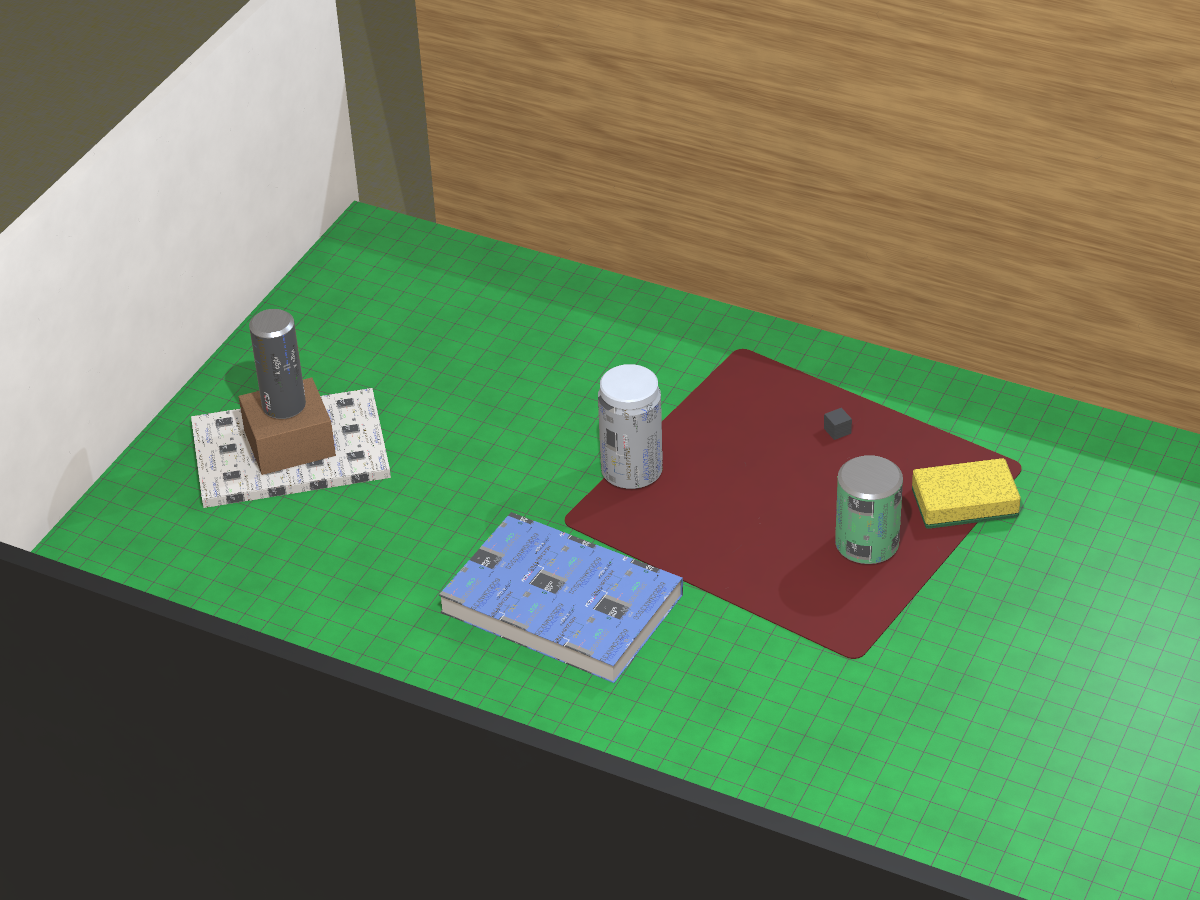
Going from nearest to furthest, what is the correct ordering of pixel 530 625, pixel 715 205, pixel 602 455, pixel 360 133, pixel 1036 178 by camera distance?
1. pixel 530 625
2. pixel 602 455
3. pixel 1036 178
4. pixel 715 205
5. pixel 360 133

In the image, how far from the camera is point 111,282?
3065 millimetres

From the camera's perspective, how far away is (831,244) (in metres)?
3.547

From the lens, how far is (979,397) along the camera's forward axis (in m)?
3.216

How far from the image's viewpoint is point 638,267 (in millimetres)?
3738

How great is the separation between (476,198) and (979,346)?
2.558 ft

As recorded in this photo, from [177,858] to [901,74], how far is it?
137.4cm

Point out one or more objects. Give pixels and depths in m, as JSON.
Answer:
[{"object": "can", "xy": [868, 509], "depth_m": 2.938}, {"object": "cube", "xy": [837, 423], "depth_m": 3.149}]

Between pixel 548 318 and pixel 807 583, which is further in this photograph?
pixel 548 318

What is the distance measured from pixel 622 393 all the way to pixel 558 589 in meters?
0.248

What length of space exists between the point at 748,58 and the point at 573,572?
82.2cm

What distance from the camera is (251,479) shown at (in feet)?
10.261

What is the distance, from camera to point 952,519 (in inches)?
119.52

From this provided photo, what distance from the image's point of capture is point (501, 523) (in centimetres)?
303.4

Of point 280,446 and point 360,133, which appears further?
point 360,133

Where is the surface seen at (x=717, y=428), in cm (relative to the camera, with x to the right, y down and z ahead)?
(14.4, -2.6, 318.6)

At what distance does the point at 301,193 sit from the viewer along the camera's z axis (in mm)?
3426

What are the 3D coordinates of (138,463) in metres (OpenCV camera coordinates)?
(-0.566, 0.017, 3.177)
